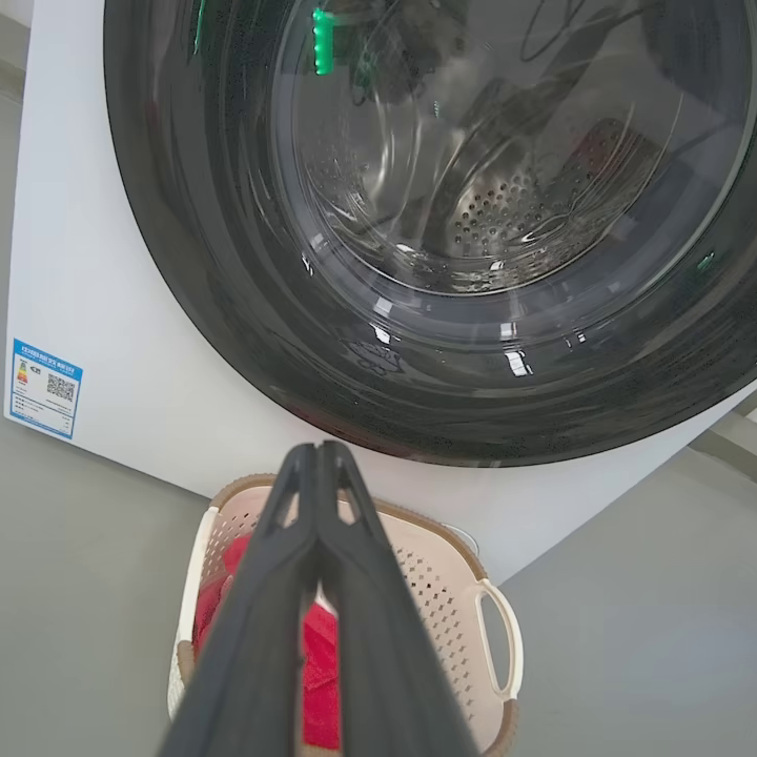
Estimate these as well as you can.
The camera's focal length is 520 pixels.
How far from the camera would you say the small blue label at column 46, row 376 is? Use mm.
476 mm
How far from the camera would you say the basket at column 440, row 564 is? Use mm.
521 mm
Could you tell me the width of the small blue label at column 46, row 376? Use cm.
6.8 cm
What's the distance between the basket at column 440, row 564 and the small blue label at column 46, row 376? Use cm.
42.2 cm
